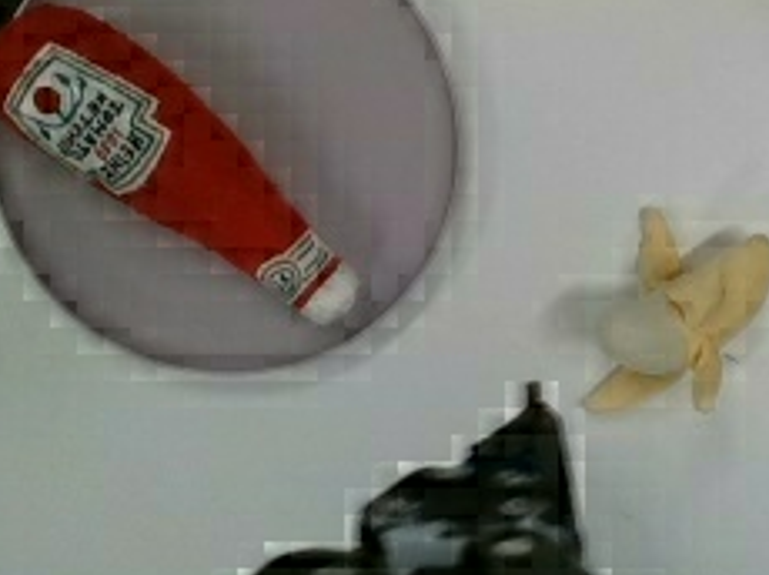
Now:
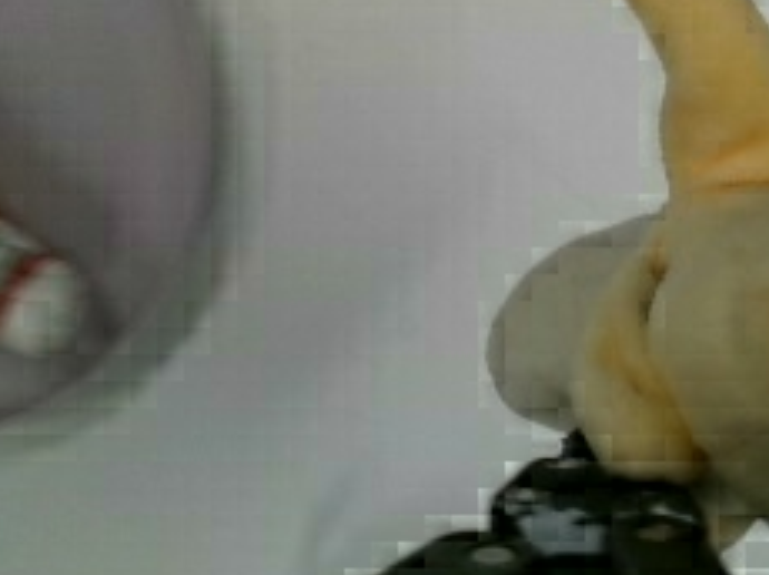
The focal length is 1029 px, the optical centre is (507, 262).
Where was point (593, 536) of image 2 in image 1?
on the gripper
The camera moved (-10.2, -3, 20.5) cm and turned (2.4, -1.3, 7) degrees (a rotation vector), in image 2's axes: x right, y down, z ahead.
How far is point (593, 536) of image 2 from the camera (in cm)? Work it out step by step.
In image 1: it moves with the camera, so can't triangulate
Estimated depth ≈ 11.6 cm
